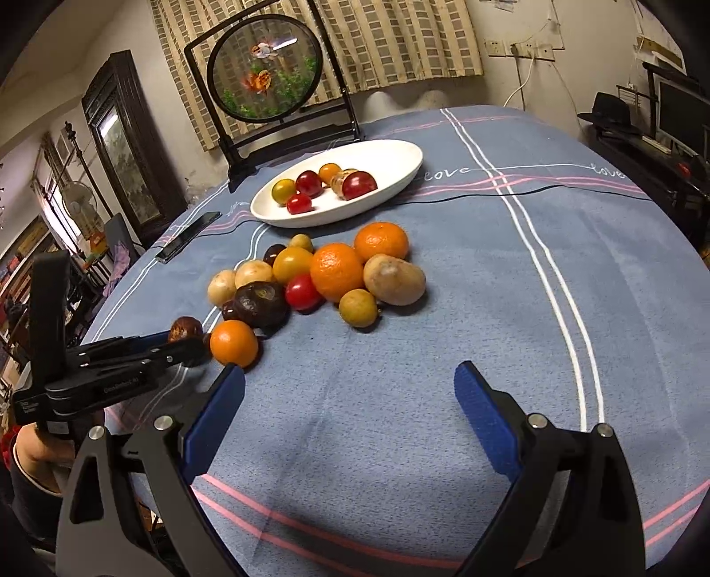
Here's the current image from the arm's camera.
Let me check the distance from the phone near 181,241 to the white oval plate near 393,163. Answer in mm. As the crow flies, the phone near 181,241 to the white oval plate near 393,163 is 416 millimeters.
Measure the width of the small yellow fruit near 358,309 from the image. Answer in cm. To grasp the small yellow fruit near 358,309, the gripper must open about 2.5 centimeters.
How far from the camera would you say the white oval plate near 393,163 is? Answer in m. The camera is separated from the white oval plate near 393,163 by 0.374 meters.
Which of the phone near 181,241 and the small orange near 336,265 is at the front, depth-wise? Between the phone near 181,241 and the small orange near 336,265, the one that comes first in depth is the small orange.
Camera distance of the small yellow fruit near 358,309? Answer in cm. Looking through the camera, the small yellow fruit near 358,309 is about 17.8 centimeters away.
